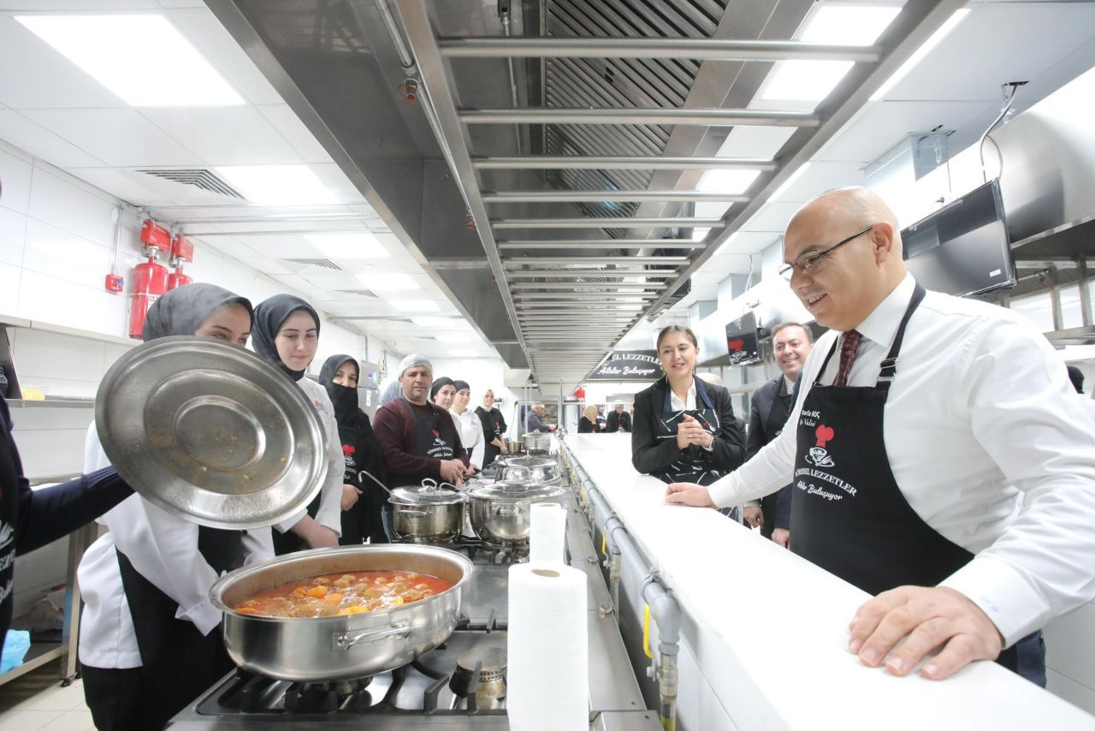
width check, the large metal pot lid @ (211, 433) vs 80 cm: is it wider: No
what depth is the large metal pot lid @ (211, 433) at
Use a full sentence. The large metal pot lid @ (211, 433) sits 94.0 cm from the camera.
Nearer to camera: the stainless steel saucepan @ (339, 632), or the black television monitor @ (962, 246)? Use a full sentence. Of the two, the stainless steel saucepan @ (339, 632) and the black television monitor @ (962, 246), the one nearest the camera is the stainless steel saucepan.
